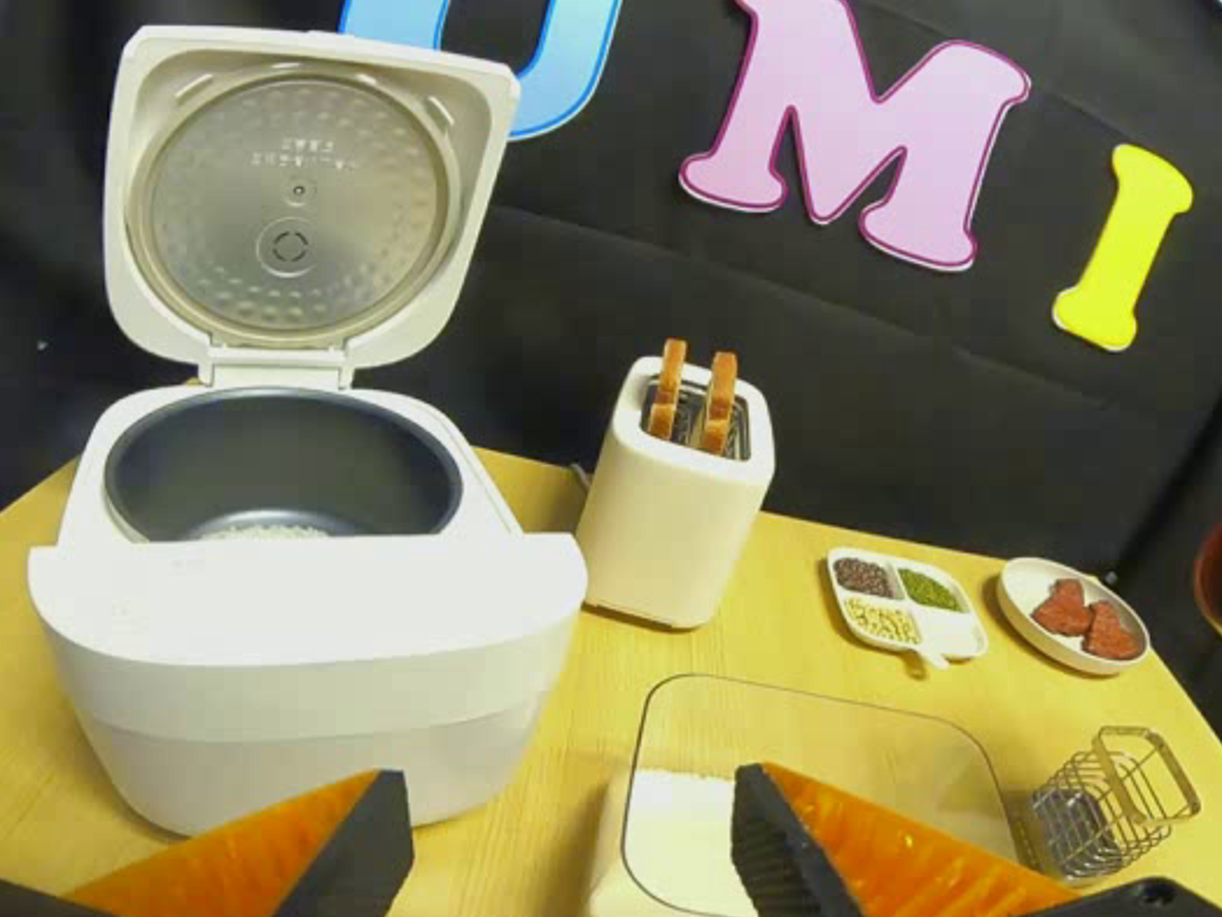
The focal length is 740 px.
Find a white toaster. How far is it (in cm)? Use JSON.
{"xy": [672, 505], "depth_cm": 51.8}
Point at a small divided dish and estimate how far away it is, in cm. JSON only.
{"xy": [903, 598], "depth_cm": 64.7}
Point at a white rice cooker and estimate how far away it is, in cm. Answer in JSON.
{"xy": [304, 640], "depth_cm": 23.5}
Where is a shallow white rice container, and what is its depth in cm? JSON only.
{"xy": [677, 850], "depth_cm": 35.1}
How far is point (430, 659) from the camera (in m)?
0.25
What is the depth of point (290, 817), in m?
0.12
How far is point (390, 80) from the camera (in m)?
0.38
